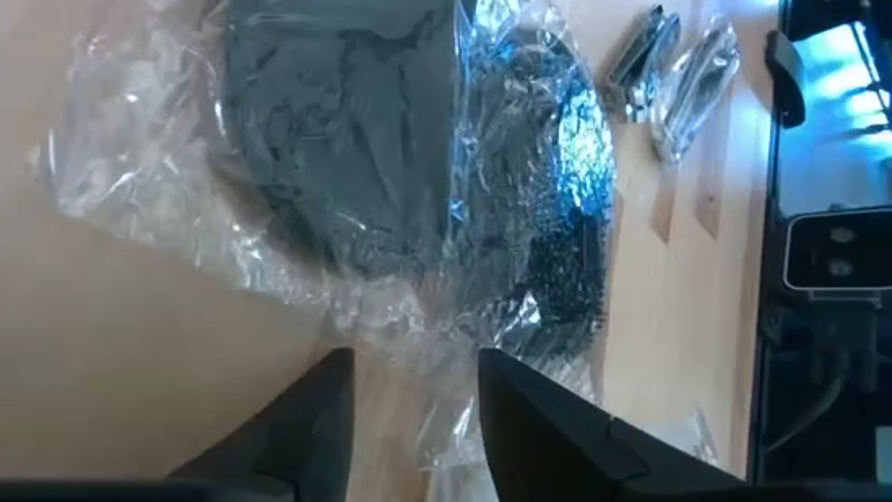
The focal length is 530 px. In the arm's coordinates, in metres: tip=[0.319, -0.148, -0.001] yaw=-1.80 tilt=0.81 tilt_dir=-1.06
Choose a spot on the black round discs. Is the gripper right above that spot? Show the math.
Black round discs: at (338, 142)
Spot straight below the gripper: (394, 367)
Error right in the image ≈ -0.020 m
Error up in the image ≈ 0.046 m
Image right, in the arm's axes = (cos(yaw), sin(yaw)) = (cos(-1.80), sin(-1.80)) = (-0.227, -0.974)
Image up, in the arm's axes = (-sin(yaw), cos(yaw)) = (0.974, -0.227)
Move = error right · image right + error up · image up = -0.020 · (-0.227, -0.974) + 0.046 · (0.974, -0.227) = (0.049, 0.009) m
New position = tip + move = (0.319, -0.148) + (0.049, 0.009) = (0.368, -0.139) m
Length of the move = √(0.049² + 0.009²) = 0.050 m
Lined up (within 0.02 m)? 0.050 ≥ 0.02, so no
